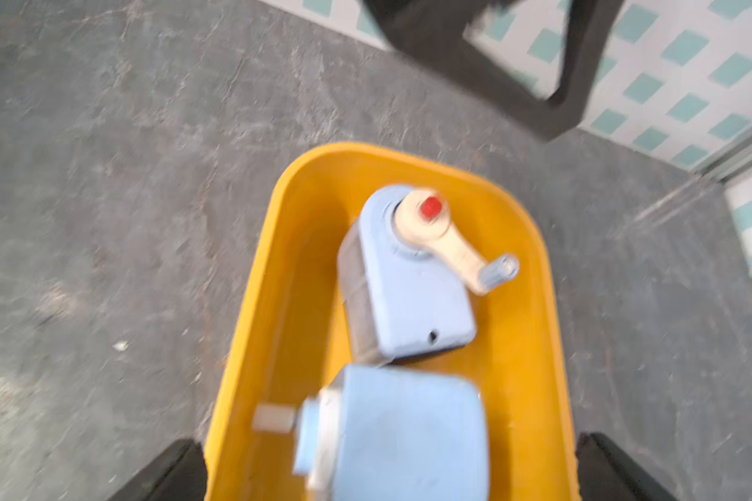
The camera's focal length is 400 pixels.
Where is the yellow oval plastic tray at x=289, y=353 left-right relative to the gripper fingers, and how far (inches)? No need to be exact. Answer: left 2 inches
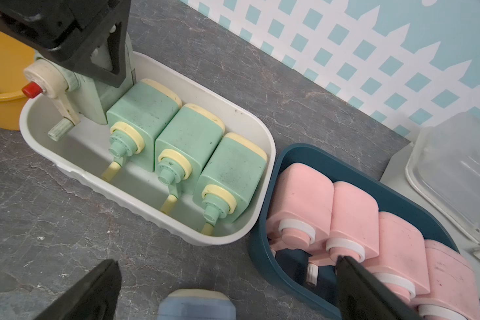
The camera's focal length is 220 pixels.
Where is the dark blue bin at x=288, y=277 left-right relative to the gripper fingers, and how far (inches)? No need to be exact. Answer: right 2 inches
